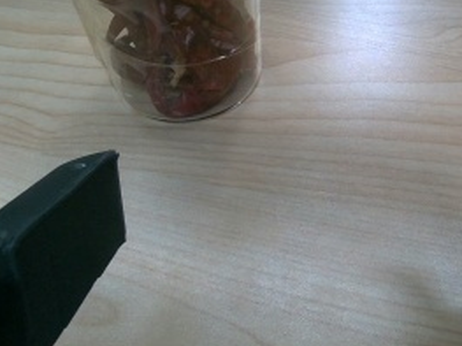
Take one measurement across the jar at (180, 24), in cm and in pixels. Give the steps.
Actual size ~ 6.2 cm
Endpoints: (83, 24), (259, 24)
Size in pixels = 259 - 83 = 176 px
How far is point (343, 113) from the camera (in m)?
0.155
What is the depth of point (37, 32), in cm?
19.2
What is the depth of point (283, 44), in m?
0.184
